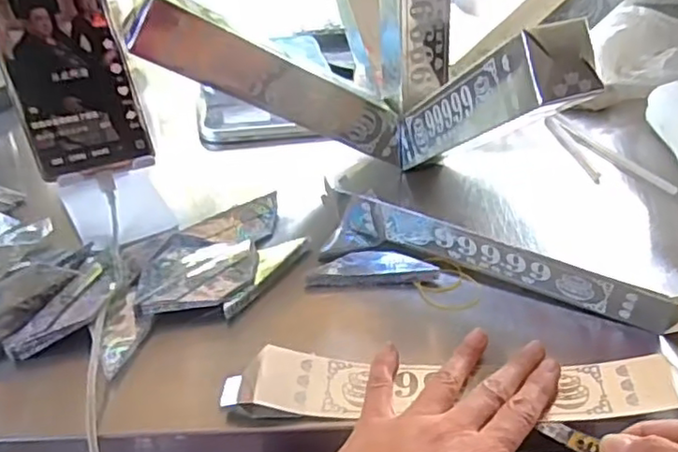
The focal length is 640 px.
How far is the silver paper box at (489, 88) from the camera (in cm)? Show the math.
Endpoints: (397, 133), (593, 51)
True span: about 14.4 cm
Apparent span = sqrt((593 - 397)^2 + (133 - 51)^2) = 212 px
Depth = focal length * true span / apparent span = 640 * 14.4 / 212 = 43.5 cm
